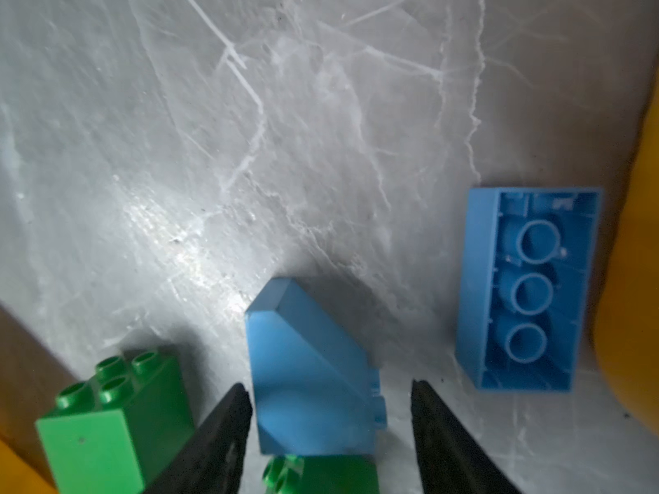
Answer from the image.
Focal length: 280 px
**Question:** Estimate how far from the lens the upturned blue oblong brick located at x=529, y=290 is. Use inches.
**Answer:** 4

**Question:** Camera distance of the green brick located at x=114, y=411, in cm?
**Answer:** 9

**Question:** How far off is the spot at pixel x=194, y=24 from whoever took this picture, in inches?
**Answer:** 4

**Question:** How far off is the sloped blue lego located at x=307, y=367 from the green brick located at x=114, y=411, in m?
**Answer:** 0.07

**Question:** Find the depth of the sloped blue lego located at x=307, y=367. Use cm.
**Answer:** 9

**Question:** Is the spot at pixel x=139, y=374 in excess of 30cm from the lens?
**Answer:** No

